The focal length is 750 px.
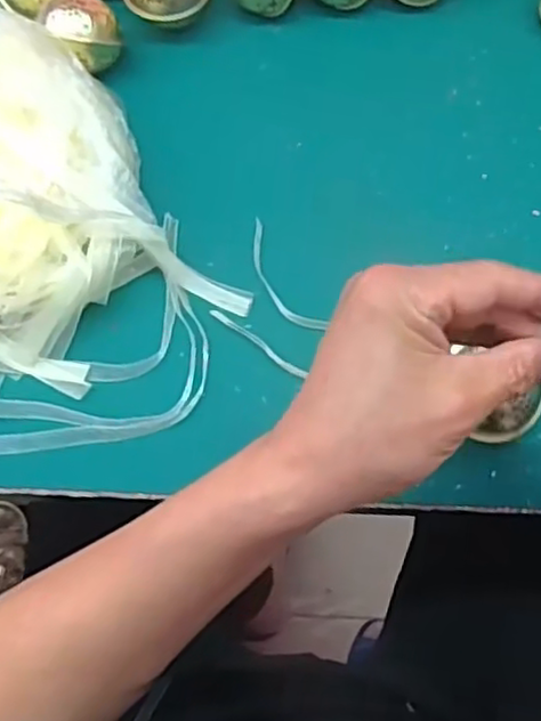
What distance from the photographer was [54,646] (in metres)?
0.332

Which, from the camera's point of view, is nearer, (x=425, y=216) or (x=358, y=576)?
(x=425, y=216)

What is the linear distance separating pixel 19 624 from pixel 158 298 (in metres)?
0.224

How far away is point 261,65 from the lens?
57.4 centimetres

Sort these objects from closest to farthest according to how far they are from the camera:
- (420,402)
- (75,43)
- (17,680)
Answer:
(420,402)
(17,680)
(75,43)

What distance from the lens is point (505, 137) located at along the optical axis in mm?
529

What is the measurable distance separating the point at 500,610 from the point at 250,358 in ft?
0.947

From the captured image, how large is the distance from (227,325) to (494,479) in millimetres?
194

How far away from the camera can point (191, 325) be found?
1.617 feet

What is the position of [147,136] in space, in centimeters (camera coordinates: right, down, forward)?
(-8.7, -16.3, 55.9)

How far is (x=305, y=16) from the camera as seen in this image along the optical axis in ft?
1.930

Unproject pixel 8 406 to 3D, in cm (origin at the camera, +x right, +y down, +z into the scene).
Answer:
(-16.4, 2.9, 50.2)

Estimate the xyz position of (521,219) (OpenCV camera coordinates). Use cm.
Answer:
(17.3, -9.7, 50.2)

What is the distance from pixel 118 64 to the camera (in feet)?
1.891

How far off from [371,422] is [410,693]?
14.38 inches

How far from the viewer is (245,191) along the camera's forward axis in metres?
0.535

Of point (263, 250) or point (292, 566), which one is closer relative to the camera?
point (263, 250)

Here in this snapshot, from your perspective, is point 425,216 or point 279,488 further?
point 425,216

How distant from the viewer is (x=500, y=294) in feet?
0.986

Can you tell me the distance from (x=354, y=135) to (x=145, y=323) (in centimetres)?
20.4

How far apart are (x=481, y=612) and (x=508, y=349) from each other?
0.347 metres

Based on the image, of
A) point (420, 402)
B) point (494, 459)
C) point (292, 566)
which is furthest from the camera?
point (292, 566)

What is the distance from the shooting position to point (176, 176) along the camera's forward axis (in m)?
0.546
